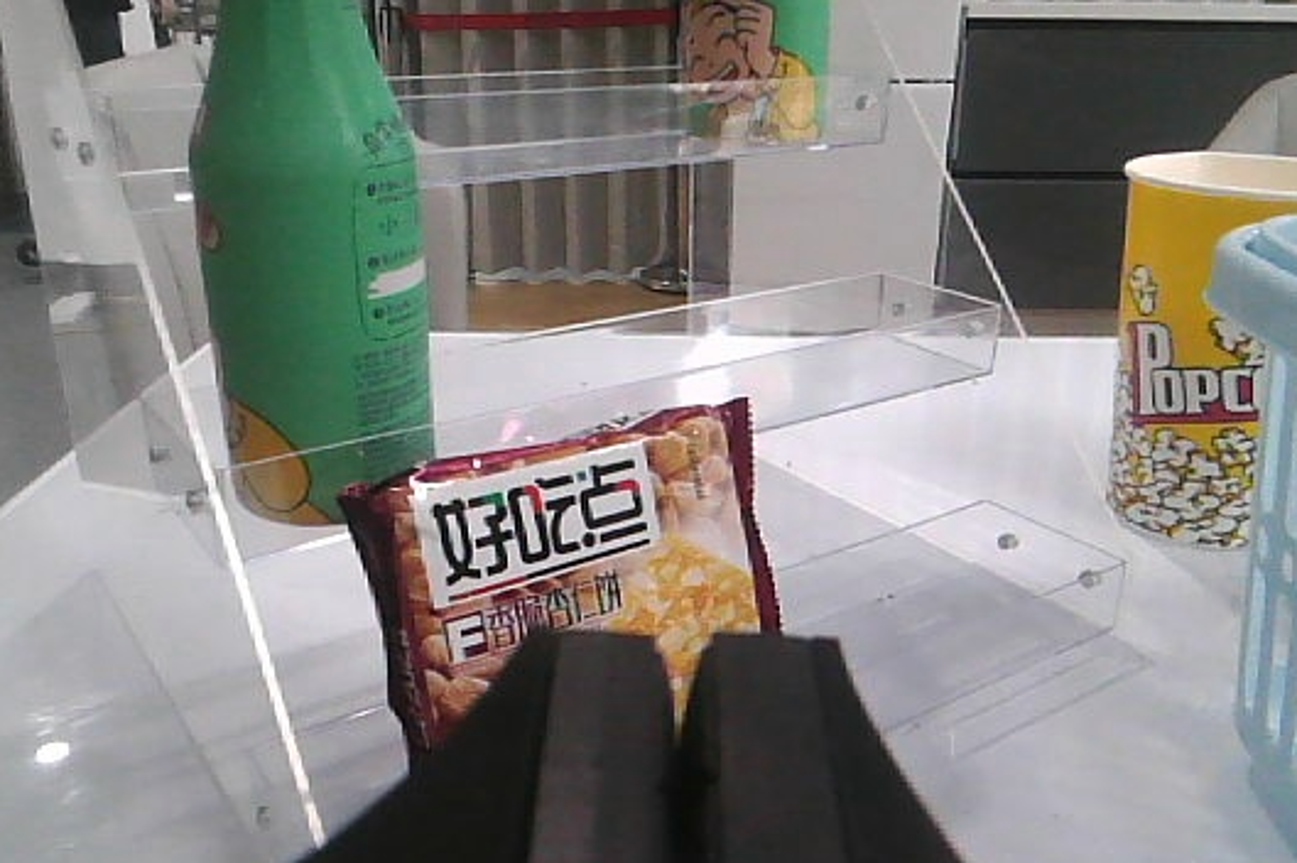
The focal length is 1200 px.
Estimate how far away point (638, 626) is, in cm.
38.4
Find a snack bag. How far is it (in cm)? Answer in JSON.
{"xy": [614, 525], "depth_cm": 37.9}
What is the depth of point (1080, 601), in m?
0.546
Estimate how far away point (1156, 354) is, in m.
0.577
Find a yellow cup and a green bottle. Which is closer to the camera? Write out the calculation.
Yellow cup: pixel (1185, 408), depth ≈ 57.3 cm
Green bottle: pixel (302, 145), depth ≈ 34.0 cm
Compare the depths: 34.0 < 57.3
Closer: green bottle
